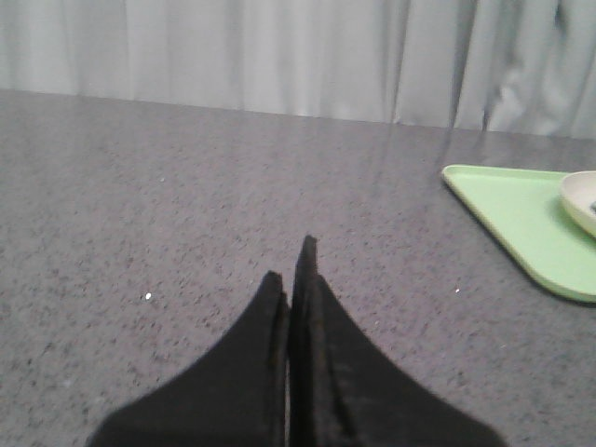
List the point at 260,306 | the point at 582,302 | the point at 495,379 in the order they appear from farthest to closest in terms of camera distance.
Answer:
1. the point at 582,302
2. the point at 495,379
3. the point at 260,306

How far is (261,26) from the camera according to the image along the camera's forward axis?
0.729m

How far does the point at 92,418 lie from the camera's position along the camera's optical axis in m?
0.223

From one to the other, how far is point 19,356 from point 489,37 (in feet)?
2.506

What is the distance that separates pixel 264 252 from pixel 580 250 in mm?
291

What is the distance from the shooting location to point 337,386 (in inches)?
2.72

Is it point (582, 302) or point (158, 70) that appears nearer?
point (582, 302)

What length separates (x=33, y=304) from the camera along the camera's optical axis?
0.954ft

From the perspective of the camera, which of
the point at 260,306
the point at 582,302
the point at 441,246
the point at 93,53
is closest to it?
the point at 260,306

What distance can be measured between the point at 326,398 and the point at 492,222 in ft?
1.351

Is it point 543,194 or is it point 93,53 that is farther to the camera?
point 93,53

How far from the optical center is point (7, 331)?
26.8 centimetres

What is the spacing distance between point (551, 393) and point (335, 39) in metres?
0.615

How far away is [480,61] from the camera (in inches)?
30.13

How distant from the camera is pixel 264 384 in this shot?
68mm

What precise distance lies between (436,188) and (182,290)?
33.5 cm

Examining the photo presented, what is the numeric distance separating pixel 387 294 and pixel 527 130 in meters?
0.632

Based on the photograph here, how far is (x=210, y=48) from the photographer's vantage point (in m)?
0.737

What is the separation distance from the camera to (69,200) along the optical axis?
1.376ft

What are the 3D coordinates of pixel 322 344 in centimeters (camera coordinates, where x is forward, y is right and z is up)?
(8.3, 0.4, -2.6)

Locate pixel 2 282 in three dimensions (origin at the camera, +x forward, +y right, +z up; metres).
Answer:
(0.308, -0.198, -0.053)

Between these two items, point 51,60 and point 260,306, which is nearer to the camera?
point 260,306

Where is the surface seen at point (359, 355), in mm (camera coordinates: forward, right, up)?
(80, 11, -27)
